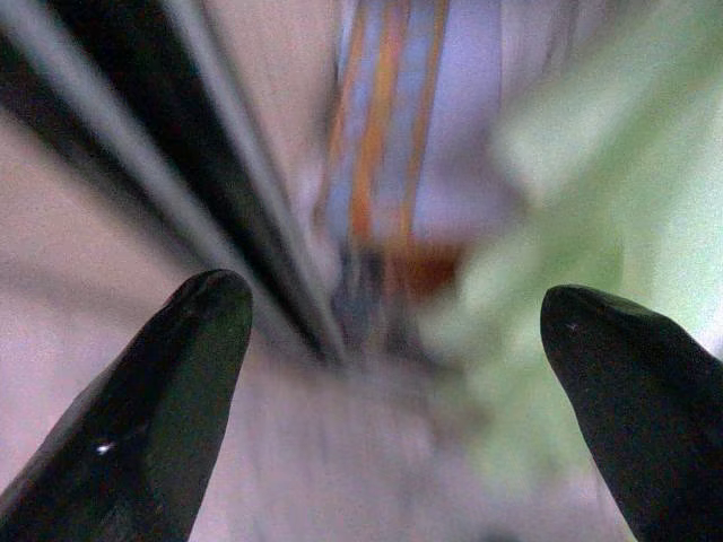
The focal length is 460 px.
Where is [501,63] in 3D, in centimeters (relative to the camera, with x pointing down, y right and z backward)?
(-17.3, 11.1, -38.2)

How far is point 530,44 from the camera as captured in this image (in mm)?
373

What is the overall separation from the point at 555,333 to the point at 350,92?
409mm

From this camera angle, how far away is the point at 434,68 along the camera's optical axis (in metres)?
0.41

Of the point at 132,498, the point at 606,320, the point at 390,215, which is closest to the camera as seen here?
the point at 132,498

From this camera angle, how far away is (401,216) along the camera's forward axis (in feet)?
1.30

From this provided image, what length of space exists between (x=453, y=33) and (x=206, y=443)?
42.7 cm

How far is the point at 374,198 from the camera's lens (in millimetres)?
416

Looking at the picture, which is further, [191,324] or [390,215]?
[390,215]

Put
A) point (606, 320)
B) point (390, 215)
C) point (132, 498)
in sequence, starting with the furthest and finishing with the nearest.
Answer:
point (390, 215), point (606, 320), point (132, 498)

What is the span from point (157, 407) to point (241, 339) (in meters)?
0.04

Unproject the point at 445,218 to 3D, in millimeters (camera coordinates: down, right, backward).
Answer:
(-43, 63, -374)

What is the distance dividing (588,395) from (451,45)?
39.7 centimetres

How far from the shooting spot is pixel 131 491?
0.189 feet

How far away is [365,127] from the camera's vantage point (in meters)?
0.44

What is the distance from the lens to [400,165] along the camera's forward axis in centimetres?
40.8

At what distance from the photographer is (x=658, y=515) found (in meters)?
0.07

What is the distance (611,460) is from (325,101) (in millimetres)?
402

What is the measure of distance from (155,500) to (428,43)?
443 millimetres

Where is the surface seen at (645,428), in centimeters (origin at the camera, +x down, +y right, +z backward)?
(2.3, 4.1, -6.8)

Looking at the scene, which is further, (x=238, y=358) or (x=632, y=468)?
(x=238, y=358)

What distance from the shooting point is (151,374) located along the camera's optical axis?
0.209ft

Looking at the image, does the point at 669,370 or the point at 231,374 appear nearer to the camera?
the point at 669,370
